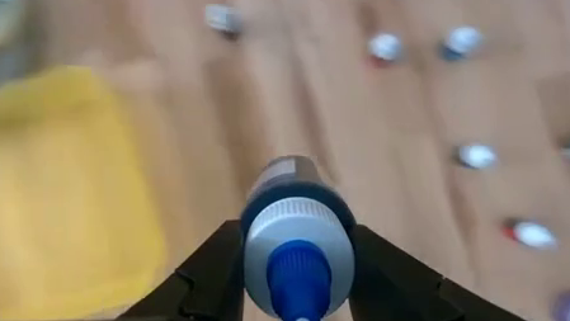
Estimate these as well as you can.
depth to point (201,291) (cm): 6.7
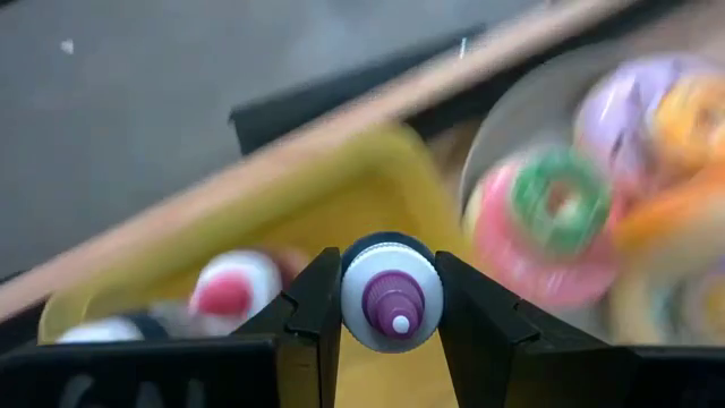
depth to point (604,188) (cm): 16.9
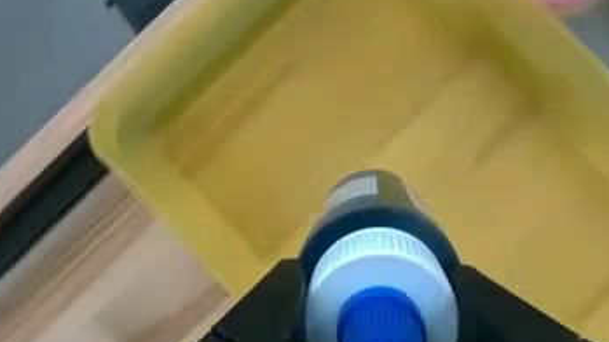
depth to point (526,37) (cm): 26.8
